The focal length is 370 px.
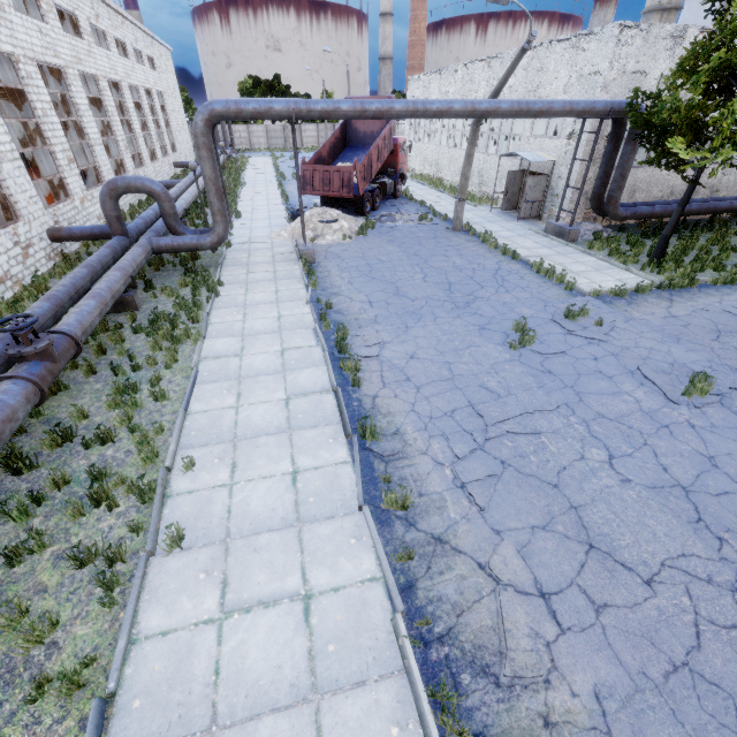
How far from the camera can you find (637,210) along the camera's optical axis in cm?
1733

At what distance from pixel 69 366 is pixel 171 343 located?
224cm

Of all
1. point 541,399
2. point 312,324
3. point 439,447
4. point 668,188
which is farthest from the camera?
point 668,188

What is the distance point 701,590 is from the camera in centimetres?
463

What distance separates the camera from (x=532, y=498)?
5750 millimetres

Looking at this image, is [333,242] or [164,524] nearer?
[164,524]

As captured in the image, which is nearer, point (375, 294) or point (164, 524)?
point (164, 524)

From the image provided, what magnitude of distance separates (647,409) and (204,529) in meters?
8.45

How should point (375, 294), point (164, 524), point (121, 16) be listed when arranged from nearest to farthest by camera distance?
point (164, 524)
point (375, 294)
point (121, 16)

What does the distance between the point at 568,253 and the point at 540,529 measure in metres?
14.1

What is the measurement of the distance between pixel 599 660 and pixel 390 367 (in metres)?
6.02

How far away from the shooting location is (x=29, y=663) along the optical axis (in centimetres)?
404

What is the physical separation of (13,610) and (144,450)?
237 cm

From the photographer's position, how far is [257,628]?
431cm

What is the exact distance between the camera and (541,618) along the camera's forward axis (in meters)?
4.37

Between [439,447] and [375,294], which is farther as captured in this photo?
[375,294]

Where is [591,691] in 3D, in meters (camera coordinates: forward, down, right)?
(3.82, 3.35, 2.31)

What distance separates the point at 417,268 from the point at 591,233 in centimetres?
986

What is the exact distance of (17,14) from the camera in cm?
1480

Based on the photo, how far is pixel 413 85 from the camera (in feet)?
114

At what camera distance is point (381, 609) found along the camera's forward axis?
4461mm

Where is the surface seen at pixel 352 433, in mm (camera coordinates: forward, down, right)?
(6934, 1224, -293)

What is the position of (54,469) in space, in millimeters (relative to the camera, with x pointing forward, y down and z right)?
(5793, 1584, -4933)
